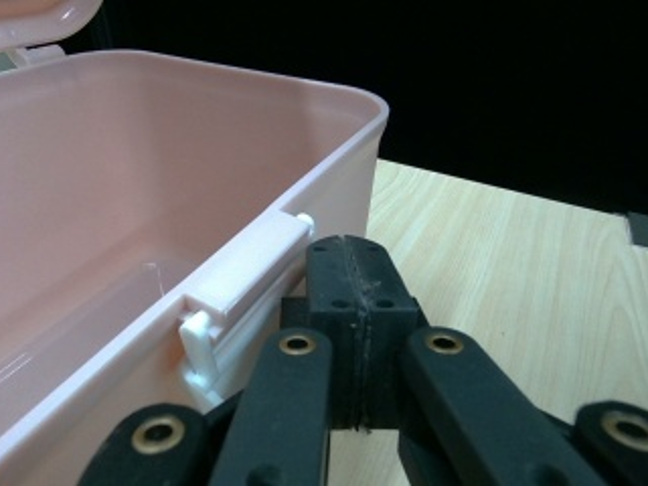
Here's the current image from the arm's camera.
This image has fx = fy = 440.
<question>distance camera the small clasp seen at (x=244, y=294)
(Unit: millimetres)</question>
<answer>75</answer>
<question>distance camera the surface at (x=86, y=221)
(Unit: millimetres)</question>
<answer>235</answer>
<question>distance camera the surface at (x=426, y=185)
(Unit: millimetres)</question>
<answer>382</answer>
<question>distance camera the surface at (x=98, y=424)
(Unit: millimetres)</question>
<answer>63</answer>
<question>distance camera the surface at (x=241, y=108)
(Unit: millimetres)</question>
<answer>201</answer>
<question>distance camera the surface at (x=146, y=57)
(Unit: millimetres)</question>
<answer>212</answer>
